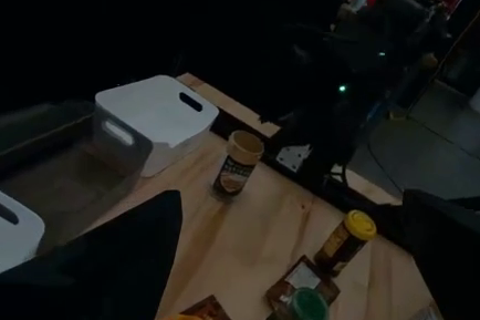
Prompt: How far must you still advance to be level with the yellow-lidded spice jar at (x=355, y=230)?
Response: 0.356 meters.

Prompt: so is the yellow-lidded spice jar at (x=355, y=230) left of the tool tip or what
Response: No.

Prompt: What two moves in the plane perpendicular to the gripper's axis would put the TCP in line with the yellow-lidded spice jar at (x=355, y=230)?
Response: Right: 0.124 meters and down: 0.241 meters.

